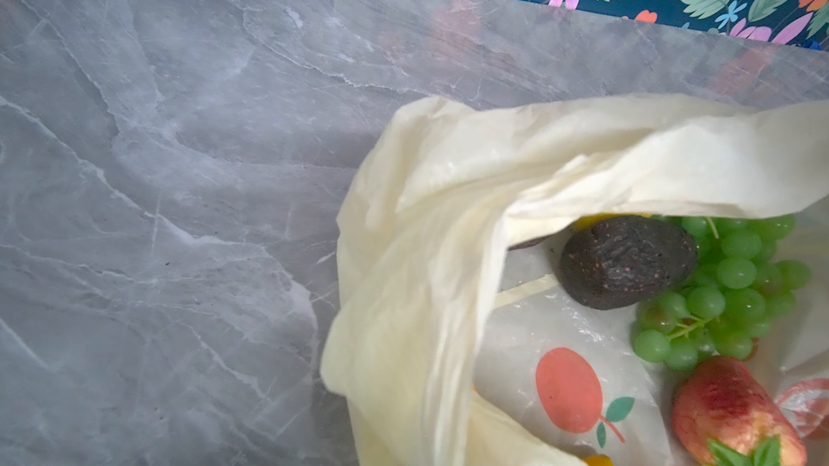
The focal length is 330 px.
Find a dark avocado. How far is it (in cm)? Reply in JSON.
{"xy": [629, 258], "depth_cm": 17.7}
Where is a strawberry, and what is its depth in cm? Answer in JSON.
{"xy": [734, 431], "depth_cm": 15.6}
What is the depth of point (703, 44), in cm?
40.9
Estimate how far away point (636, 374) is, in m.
0.203
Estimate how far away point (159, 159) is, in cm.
19.7
